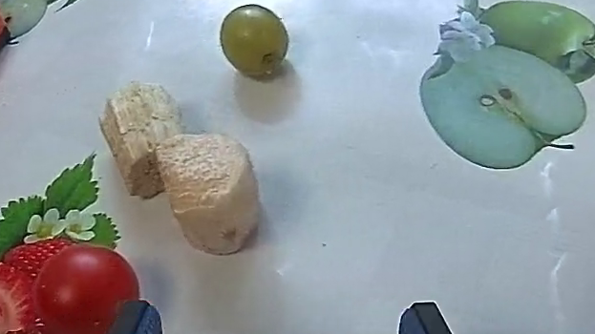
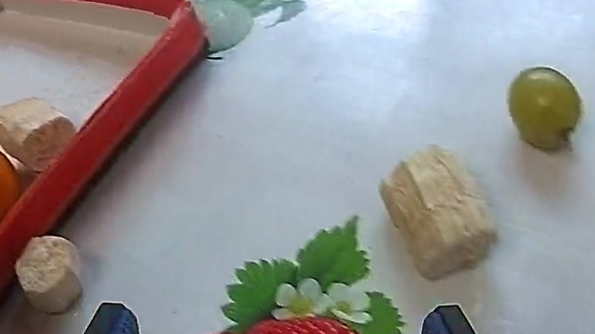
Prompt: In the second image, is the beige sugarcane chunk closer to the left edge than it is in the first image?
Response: No

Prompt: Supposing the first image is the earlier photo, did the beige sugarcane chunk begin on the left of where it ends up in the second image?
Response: Yes

